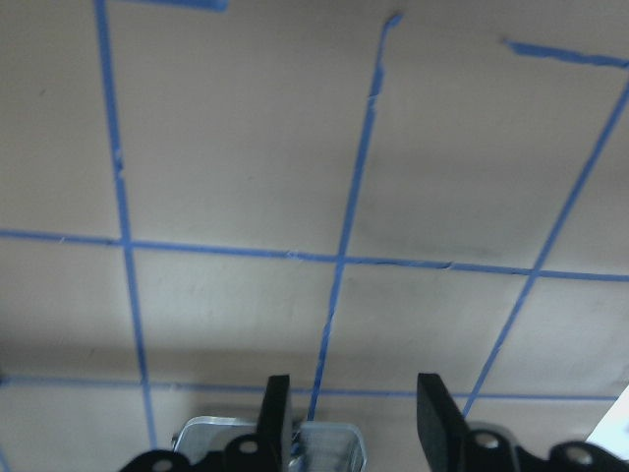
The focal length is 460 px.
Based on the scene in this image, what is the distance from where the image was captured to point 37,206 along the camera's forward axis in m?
0.473

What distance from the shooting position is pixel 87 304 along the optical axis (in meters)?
0.550

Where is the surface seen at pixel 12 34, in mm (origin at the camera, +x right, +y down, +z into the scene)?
(-256, -170, 380)

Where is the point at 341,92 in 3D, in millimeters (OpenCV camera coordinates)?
(22, -134, 421)

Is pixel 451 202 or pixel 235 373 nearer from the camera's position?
pixel 451 202

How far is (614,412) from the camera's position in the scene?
0.732 meters

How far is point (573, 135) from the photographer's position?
1.493 feet

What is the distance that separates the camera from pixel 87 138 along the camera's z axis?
43.4 cm

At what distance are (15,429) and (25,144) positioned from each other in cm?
48.3

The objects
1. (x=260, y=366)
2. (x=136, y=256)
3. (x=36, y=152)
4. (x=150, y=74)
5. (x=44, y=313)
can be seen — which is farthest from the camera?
(x=260, y=366)

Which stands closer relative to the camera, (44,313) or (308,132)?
(308,132)

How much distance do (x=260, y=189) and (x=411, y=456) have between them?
566 millimetres

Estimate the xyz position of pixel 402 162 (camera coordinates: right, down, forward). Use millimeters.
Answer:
(87, -76, 463)

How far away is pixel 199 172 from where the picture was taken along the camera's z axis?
459mm

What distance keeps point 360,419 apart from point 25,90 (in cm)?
60.8

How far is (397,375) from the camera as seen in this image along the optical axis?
65.2 centimetres

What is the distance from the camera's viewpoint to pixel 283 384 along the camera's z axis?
0.156 meters

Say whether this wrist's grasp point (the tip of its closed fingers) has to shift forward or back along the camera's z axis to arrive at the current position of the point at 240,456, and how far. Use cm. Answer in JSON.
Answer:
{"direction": "back", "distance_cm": 5.3}

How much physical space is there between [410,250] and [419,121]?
0.154 metres

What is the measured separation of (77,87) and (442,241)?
40.1cm

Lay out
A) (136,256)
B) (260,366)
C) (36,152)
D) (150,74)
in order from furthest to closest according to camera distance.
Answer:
(260,366), (136,256), (36,152), (150,74)

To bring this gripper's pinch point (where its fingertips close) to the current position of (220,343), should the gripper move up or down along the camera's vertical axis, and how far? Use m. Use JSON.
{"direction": "down", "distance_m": 0.082}

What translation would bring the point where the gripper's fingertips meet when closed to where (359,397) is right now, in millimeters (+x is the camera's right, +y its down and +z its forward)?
(50, 180, 517)

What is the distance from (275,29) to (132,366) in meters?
0.471

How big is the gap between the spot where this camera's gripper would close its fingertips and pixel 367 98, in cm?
32.6

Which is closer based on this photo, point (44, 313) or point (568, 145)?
point (568, 145)

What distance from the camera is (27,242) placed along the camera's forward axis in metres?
0.497
